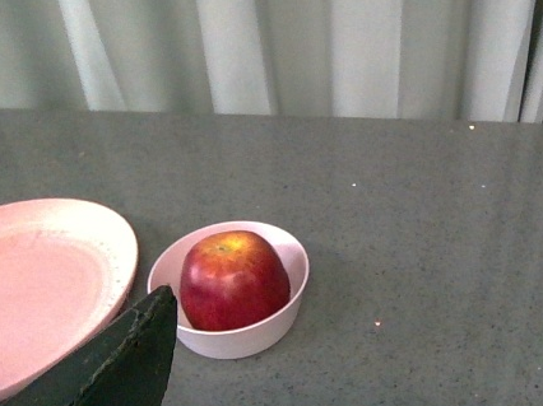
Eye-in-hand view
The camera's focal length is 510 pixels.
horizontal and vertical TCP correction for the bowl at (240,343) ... 81 mm to the left, 199 mm down
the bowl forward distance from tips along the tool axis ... 173 mm
